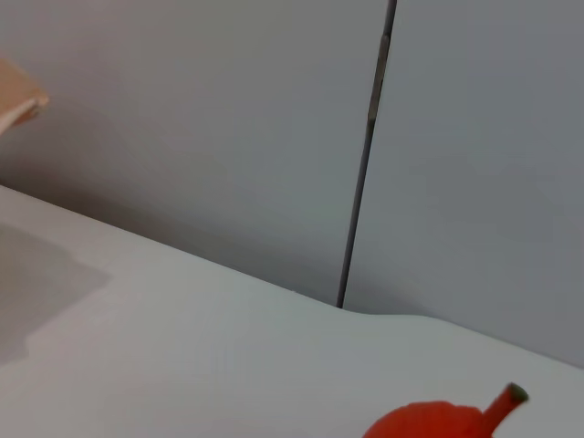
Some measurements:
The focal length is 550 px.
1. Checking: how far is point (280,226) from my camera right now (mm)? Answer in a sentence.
From where the picture was taken, point (280,226) is about 362mm away.
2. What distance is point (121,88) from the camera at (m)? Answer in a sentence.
Measured from the camera, point (121,88) is 0.376m away.
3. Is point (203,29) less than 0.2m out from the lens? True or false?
False
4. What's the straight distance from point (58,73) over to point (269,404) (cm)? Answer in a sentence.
Measured point to point, point (58,73) and point (269,404) are 28.0cm apart.
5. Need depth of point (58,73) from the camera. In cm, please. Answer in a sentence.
The distance between the lens and point (58,73) is 39.5cm.
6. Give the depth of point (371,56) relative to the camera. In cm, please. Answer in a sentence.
The distance from the camera to point (371,56) is 29.5cm.
